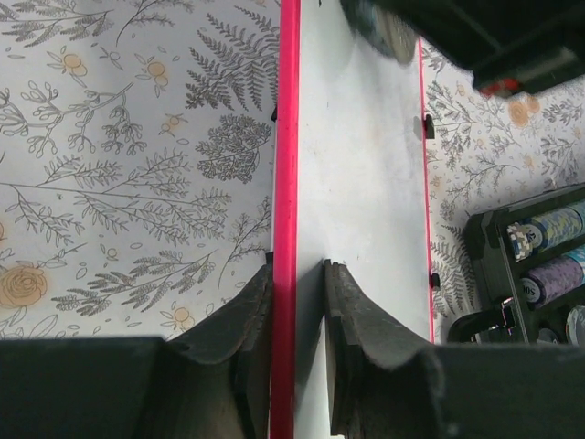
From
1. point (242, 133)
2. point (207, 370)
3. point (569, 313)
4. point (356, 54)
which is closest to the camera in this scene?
point (207, 370)

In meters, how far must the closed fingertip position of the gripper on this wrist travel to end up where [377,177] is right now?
0.086

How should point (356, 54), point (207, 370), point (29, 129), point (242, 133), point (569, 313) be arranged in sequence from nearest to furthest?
point (207, 370)
point (356, 54)
point (29, 129)
point (242, 133)
point (569, 313)

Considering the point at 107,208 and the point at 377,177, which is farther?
the point at 107,208

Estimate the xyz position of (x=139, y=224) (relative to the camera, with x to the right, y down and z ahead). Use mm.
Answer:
(-113, 4, 296)

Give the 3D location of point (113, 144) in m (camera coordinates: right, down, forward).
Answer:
(-0.132, -0.056, 0.296)

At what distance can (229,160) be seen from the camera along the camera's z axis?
33.2cm

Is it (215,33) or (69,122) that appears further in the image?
(215,33)

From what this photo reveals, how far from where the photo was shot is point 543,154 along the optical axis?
52.2 cm

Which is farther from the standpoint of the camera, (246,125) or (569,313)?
(569,313)

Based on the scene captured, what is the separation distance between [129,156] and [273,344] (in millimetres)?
233

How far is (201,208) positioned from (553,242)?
364 mm

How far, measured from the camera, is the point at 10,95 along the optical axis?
27.3 centimetres

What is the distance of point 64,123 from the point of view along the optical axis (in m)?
0.284

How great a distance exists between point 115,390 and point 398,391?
0.030m

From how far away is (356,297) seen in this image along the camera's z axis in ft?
0.343

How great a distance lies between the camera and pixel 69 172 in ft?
0.924

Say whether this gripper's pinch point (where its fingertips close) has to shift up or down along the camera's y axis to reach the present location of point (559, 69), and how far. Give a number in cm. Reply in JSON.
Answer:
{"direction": "up", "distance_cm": 8.2}

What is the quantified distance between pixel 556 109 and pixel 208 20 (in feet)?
1.646

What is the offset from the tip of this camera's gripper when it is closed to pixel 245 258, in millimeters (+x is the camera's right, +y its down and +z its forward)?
(-43, 12, 177)

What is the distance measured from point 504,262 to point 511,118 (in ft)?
0.734

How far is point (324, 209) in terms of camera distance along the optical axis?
150mm

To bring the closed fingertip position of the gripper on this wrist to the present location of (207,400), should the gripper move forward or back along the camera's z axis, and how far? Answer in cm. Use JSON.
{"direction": "back", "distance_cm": 9.8}

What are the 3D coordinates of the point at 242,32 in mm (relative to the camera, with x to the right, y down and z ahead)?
(-44, -167, 354)

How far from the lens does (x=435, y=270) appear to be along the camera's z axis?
41.1 centimetres

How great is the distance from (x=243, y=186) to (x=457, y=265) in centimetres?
25.5

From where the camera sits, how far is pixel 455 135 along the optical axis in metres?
0.453
